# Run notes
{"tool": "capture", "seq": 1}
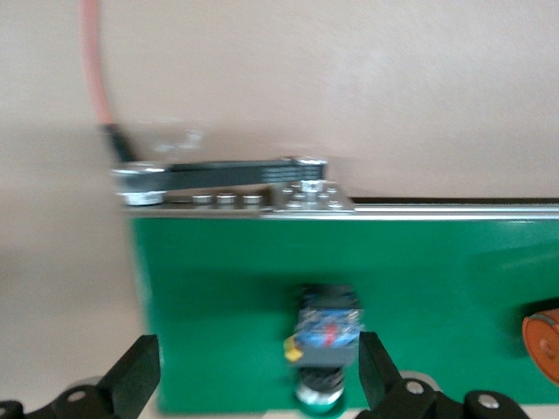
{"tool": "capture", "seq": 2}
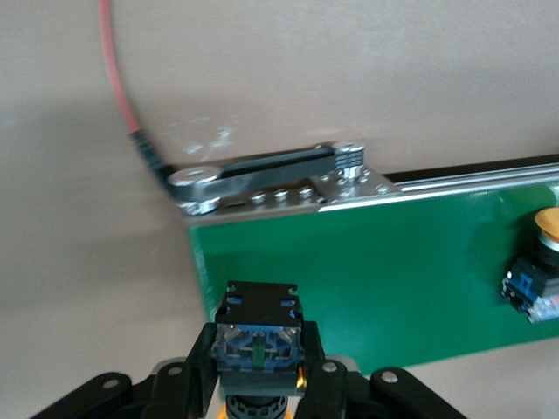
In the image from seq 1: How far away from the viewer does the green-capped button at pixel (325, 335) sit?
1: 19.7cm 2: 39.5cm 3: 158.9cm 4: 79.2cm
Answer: 1
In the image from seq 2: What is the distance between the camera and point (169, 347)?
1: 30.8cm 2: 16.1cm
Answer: 1
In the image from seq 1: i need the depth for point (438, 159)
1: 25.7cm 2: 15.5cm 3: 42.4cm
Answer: 1
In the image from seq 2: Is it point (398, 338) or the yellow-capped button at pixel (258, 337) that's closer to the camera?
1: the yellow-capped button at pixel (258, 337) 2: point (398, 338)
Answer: 1
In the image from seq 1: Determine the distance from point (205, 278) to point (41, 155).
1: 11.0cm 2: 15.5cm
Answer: 2
